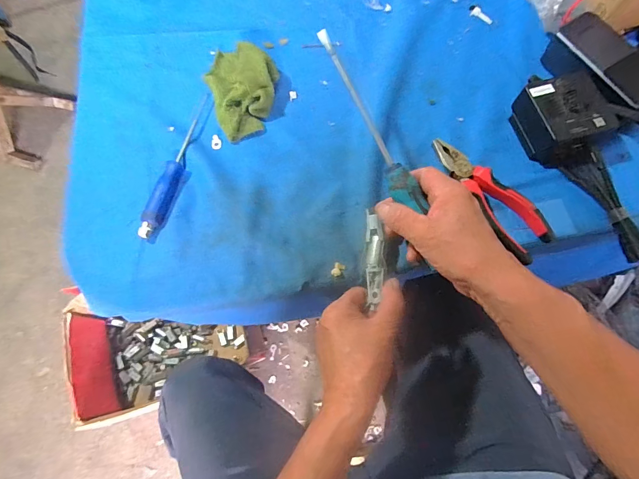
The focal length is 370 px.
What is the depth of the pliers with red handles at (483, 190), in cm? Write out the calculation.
Opposite edges: (435, 139), (532, 260)
True size ≈ 16.7 cm
Apparent size = sqrt((532 - 435)^2 + (260 - 139)^2) = 155 px
Depth = focal length * true size / apparent size = 370 * 16.7 / 155 = 39.9 cm
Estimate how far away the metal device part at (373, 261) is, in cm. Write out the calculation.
Opposite edges: (374, 213), (373, 310)
True size ≈ 9.7 cm
Apparent size = sqrt((374 - 373)^2 + (310 - 213)^2) = 97 px
Depth = focal length * true size / apparent size = 370 * 9.7 / 97 = 37.0 cm
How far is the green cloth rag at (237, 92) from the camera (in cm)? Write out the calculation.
Opposite edges: (242, 41), (242, 140)
True size ≈ 12.1 cm
Apparent size = 140 - 41 = 99 px
Depth = focal length * true size / apparent size = 370 * 12.1 / 99 = 45.2 cm
